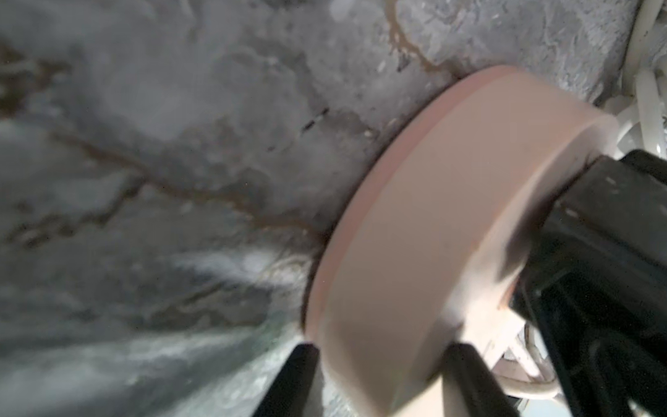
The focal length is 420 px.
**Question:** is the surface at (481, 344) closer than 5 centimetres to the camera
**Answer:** no

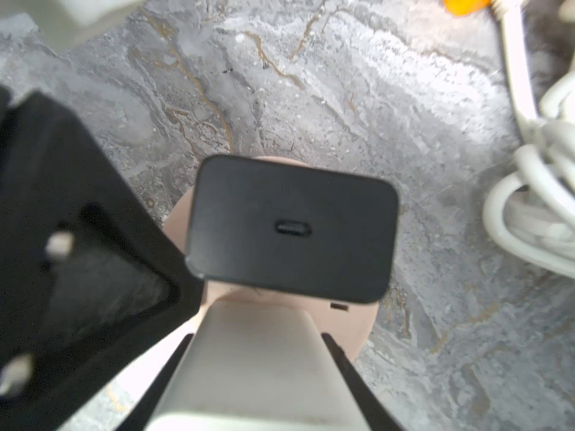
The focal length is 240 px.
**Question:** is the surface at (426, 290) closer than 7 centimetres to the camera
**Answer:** no

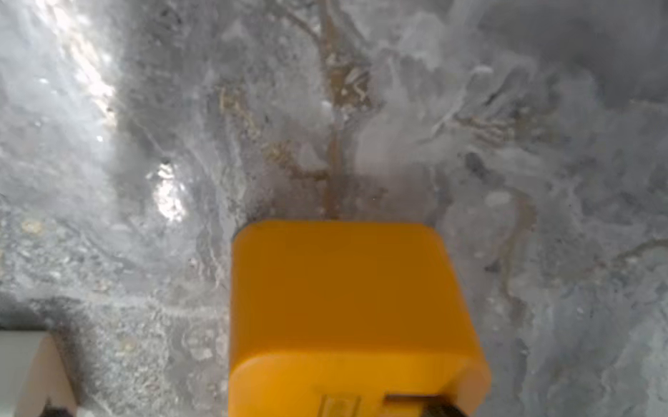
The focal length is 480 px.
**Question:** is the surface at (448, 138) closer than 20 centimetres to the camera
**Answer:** yes

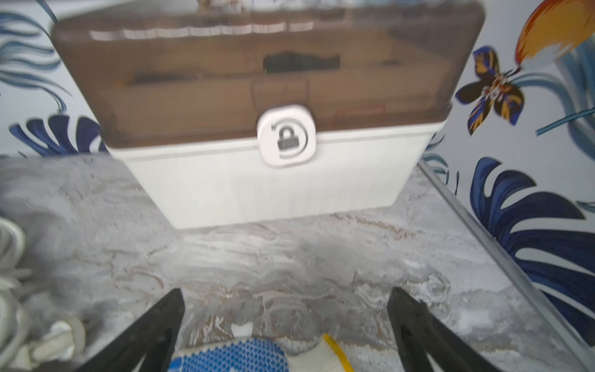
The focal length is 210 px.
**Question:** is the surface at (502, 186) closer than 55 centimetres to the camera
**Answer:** yes

